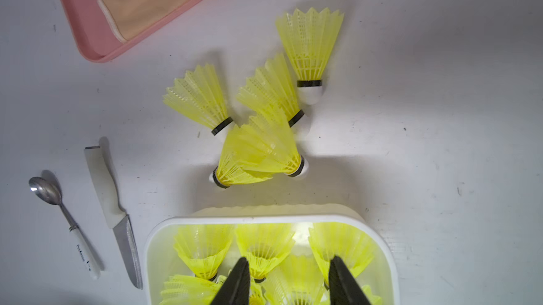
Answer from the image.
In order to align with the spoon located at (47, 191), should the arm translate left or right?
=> I'm going with left.
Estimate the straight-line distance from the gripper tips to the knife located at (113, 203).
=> 310 millimetres in a straight line.
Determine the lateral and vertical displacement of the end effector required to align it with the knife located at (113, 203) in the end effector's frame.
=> Go 242 millimetres to the left and 104 millimetres down.
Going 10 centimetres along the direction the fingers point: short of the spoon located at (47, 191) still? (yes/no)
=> Yes.
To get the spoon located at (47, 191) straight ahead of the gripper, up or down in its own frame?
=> You'd move down.
